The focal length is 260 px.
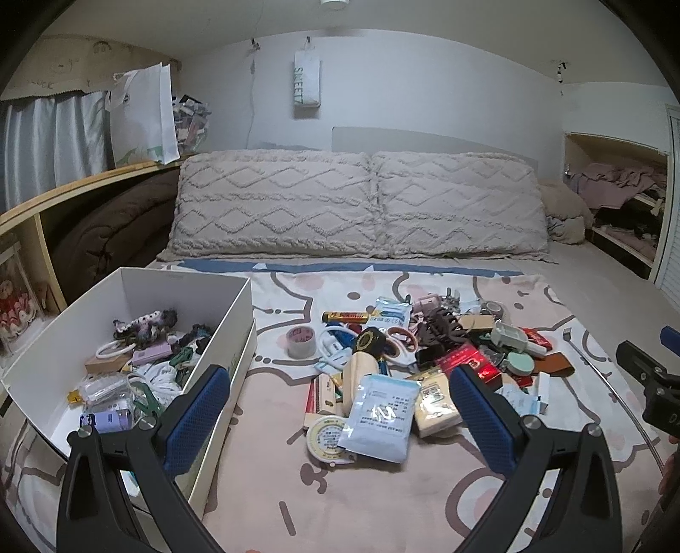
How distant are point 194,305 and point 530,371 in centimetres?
52.1

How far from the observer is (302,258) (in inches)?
28.56

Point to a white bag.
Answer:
(143,115)

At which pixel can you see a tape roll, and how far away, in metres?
(301, 341), 0.376 metres

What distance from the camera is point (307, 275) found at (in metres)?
0.548

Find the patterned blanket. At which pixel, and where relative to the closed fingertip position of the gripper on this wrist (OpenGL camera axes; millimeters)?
[383,502], offset (44, -163, -55)

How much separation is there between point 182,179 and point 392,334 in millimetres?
803

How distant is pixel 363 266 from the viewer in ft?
1.991

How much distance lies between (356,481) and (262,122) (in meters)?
1.360

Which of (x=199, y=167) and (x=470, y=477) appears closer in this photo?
(x=470, y=477)

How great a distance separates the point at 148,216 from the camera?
0.584m

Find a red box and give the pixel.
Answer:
(470,366)

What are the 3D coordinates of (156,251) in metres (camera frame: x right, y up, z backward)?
(-0.554, 0.127, -0.658)

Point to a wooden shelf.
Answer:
[85, 187]

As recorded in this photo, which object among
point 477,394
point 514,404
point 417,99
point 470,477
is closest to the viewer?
point 477,394

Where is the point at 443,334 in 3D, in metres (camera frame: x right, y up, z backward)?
(0.144, -0.057, -0.331)

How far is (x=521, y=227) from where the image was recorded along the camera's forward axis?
2.384 feet

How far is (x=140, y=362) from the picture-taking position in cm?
27.3

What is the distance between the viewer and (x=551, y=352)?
0.339 metres

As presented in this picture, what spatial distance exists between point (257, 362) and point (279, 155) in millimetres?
671

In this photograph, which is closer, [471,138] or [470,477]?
[470,477]

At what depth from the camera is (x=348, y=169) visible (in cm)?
76.4

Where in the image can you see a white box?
(230, 336)
